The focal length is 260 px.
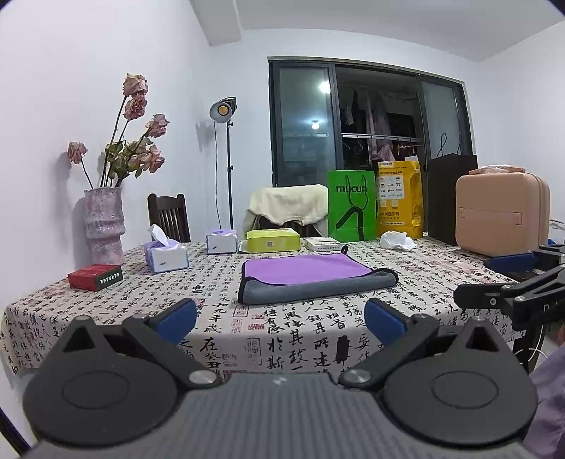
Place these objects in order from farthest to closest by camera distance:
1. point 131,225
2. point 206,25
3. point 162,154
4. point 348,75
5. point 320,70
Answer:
point 348,75 → point 320,70 → point 206,25 → point 162,154 → point 131,225

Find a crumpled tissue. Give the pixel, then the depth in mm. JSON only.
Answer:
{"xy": [396, 242], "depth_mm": 790}

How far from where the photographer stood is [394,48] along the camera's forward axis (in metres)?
2.209

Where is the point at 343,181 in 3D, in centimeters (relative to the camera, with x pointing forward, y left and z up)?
(95.7, -23.3, 20.3)

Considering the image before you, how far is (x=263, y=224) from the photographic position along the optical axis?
5.911 ft

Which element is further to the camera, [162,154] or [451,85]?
[451,85]

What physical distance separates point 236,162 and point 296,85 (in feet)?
3.361

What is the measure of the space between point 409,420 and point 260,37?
2984 mm

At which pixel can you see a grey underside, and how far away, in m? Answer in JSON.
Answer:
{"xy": [312, 291], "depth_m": 0.446}

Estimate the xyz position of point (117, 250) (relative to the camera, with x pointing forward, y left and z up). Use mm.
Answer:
(693, 499, -46)

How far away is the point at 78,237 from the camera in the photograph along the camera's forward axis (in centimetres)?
63.6

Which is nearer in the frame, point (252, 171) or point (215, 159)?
point (215, 159)

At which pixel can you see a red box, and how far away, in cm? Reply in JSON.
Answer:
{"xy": [94, 277], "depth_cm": 46.6}

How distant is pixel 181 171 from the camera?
5.358ft

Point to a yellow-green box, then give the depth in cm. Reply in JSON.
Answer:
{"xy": [274, 240], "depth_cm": 84.6}

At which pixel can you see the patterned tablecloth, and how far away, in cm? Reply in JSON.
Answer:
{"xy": [318, 332], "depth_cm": 33.2}

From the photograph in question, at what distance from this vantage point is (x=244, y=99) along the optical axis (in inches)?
88.87

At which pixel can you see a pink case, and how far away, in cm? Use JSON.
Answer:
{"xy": [501, 219], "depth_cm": 50.0}

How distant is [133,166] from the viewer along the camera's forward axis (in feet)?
2.218

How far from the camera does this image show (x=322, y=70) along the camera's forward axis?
91.51 inches

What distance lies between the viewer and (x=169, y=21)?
1152 mm

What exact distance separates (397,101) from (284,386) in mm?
4237

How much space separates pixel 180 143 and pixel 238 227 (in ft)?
2.931
